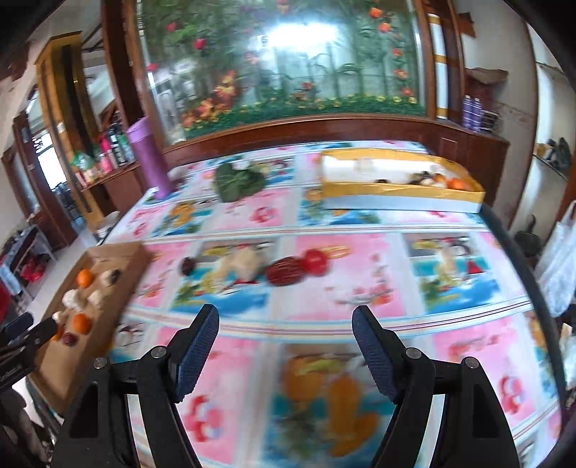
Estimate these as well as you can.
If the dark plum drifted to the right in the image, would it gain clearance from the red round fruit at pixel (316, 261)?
no
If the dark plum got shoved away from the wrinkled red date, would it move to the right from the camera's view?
no
